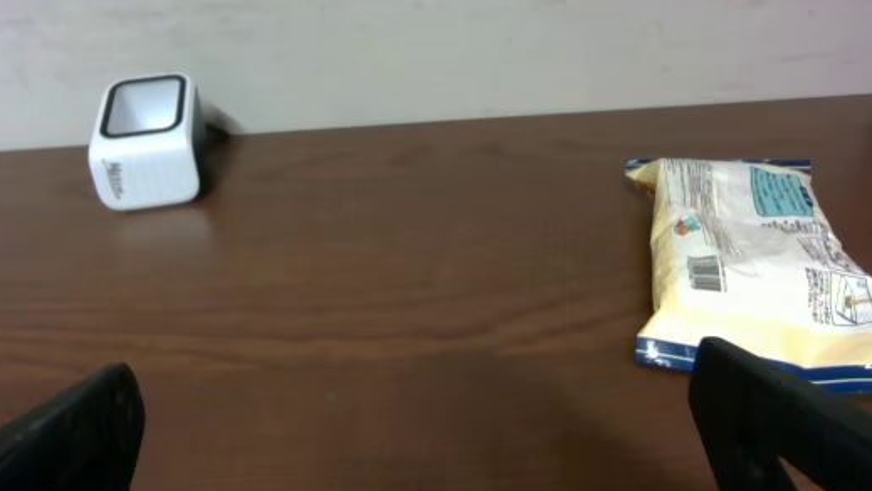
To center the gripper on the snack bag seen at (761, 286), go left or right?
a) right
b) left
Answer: a
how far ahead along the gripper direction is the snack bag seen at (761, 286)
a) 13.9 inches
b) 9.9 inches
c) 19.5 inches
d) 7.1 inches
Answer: d
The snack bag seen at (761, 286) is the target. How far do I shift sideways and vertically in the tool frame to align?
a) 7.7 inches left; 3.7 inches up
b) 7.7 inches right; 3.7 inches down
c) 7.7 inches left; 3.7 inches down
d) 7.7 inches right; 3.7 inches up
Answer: b
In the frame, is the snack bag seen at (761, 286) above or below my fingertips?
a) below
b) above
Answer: b
